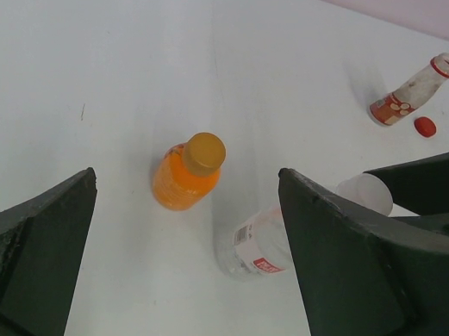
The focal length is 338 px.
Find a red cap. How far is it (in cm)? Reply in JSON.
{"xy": [425, 127], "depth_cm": 62.5}
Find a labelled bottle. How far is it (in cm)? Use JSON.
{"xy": [402, 97], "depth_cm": 54.8}
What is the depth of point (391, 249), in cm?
6.6
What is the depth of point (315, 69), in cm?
61.4
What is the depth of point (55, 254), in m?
0.105
